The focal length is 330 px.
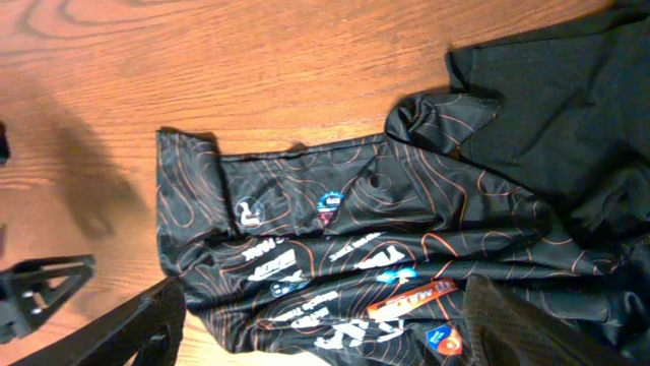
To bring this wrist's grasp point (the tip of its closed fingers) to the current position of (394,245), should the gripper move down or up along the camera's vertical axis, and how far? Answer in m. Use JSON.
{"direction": "down", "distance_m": 0.037}

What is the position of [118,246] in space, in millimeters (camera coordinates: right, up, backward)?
(-323, -103, -519)

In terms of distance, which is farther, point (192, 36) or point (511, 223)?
point (192, 36)

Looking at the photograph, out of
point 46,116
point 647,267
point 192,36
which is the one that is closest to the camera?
point 647,267

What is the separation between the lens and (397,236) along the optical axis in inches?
14.45

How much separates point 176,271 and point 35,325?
0.16m

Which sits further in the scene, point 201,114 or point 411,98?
point 201,114

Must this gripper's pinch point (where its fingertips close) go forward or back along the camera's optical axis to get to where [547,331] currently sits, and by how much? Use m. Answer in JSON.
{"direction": "back", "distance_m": 0.030}

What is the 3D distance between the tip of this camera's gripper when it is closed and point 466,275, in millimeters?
291

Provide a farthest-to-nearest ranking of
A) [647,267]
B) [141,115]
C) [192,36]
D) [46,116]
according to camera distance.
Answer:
1. [46,116]
2. [141,115]
3. [192,36]
4. [647,267]

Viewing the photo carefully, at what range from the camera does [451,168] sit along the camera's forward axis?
342 mm

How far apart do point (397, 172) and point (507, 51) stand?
159 millimetres

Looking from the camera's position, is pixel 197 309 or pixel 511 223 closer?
pixel 511 223

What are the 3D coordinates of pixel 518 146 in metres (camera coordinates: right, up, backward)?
(0.197, 0.035, -0.329)

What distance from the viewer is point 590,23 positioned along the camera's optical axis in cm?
29.5

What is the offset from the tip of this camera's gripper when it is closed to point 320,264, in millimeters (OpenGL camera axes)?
(-1, -65, -301)

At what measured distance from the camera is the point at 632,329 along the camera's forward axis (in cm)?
29.6

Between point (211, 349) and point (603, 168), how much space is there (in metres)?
0.54

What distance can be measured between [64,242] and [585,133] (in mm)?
747

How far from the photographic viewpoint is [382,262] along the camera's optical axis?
37.4 cm

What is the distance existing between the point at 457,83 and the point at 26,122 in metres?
0.66

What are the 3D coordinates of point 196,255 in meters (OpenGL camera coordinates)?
(-0.178, -0.105, -0.467)

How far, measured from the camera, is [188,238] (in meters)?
0.48

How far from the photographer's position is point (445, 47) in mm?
339

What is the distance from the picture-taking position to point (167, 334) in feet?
0.28

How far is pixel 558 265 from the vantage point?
0.972ft

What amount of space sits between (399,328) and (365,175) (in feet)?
0.59
